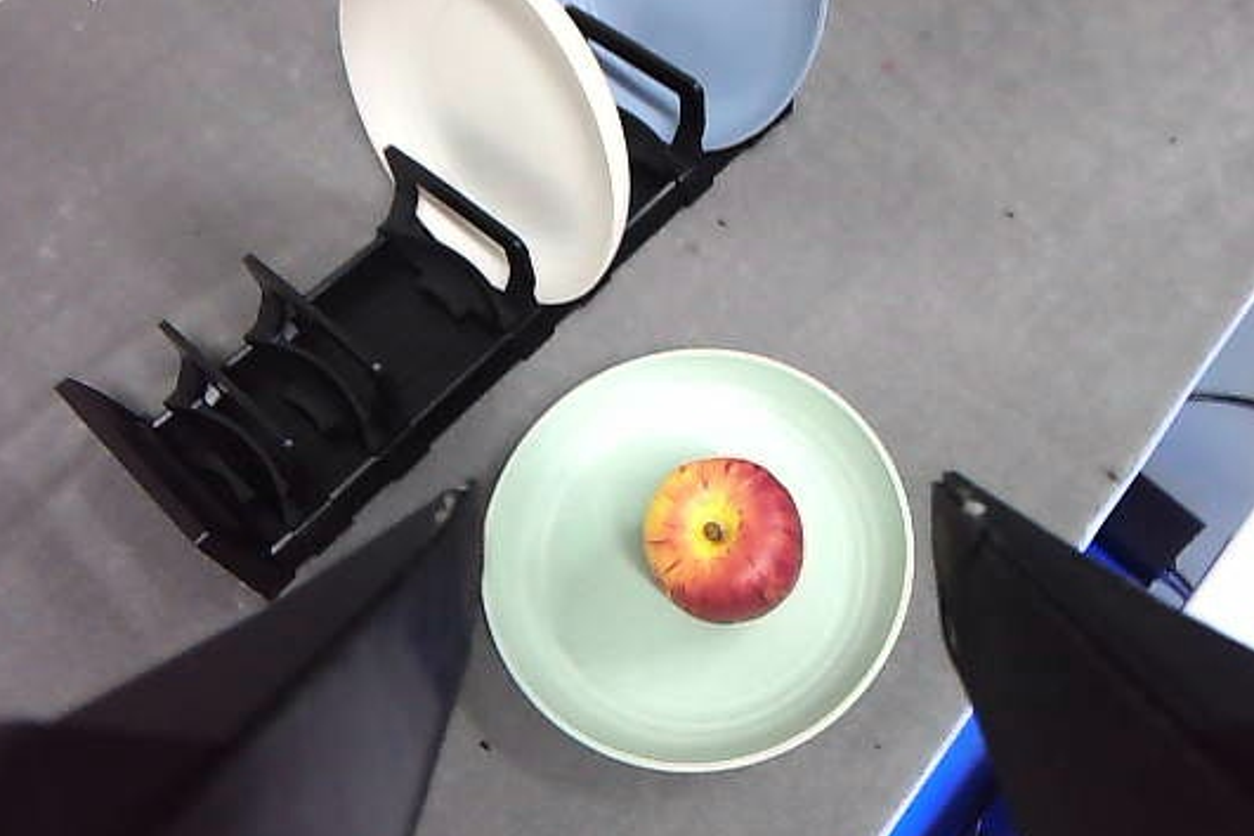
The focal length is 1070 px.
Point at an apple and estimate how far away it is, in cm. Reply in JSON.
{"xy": [721, 518], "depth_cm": 45.7}
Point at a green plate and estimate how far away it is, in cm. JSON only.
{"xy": [669, 690], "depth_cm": 48.5}
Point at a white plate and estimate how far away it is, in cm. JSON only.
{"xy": [473, 76], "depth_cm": 54.8}
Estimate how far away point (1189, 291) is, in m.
0.59
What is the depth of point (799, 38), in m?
0.57
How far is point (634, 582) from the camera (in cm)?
51.5
